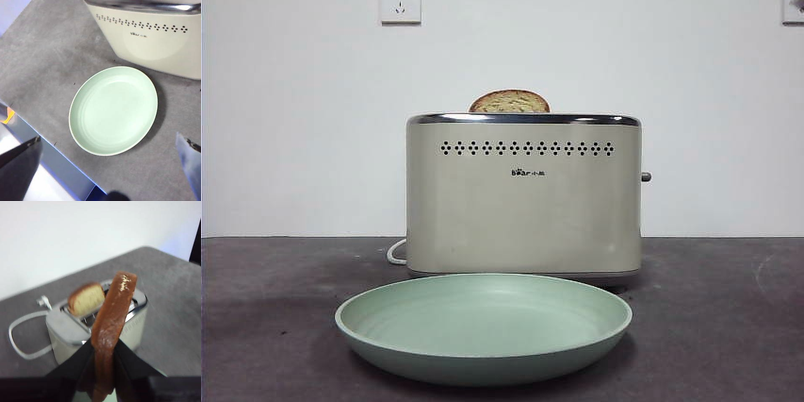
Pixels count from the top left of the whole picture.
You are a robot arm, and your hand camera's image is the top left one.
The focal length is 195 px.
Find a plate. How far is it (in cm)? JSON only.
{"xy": [114, 110], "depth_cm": 42.0}
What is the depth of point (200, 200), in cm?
10.7
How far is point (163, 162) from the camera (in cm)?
34.2
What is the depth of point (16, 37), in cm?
73.8
